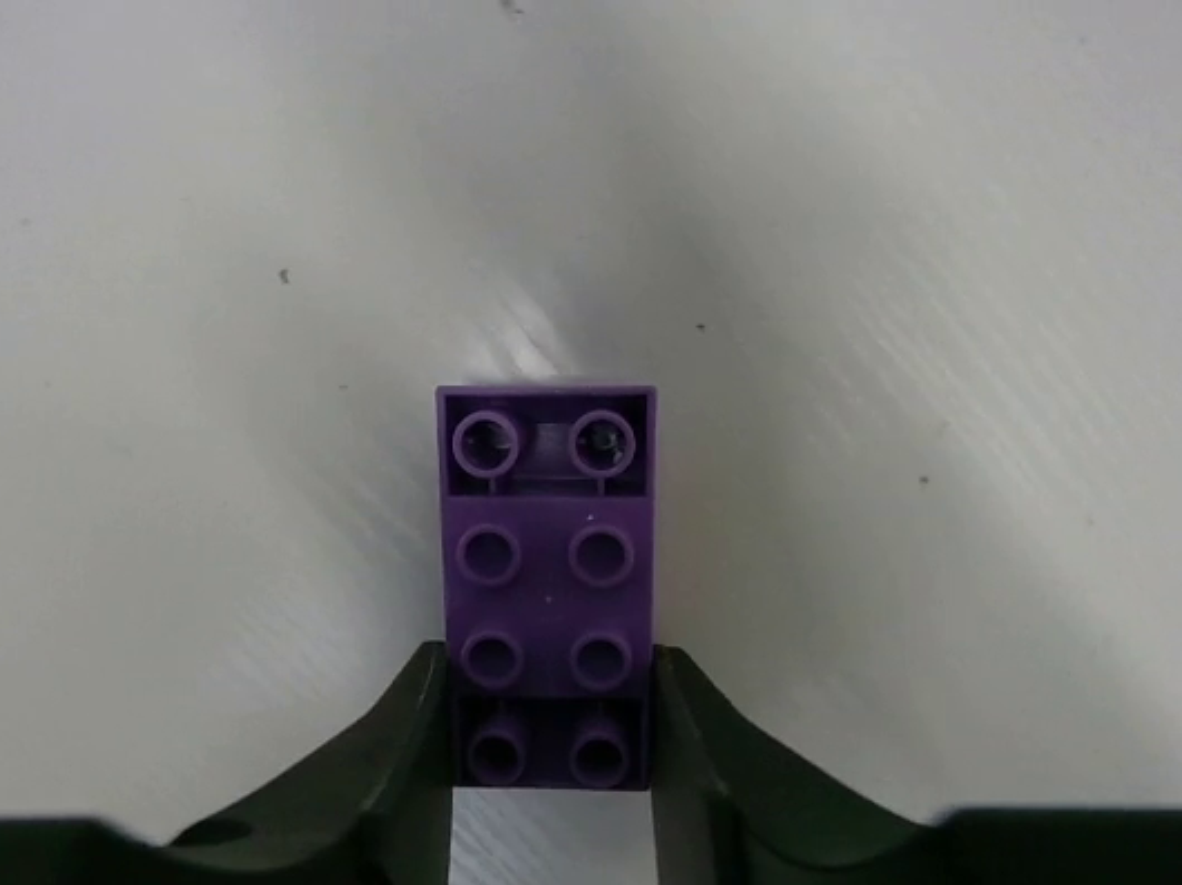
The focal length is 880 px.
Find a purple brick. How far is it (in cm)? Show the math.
Location: (547, 524)
Endpoints: (547, 386), (547, 788)
Apparent size = 788 − 386 = 402 px
True size ≈ 6.2 cm
Depth = focal length × true size ÷ apparent size = 880 × 6.2 ÷ 402 = 13.6 cm
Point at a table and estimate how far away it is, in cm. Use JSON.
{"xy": [110, 335], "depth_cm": 14.5}
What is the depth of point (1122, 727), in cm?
14.8
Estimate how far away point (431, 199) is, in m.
0.138
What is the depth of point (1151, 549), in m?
0.142
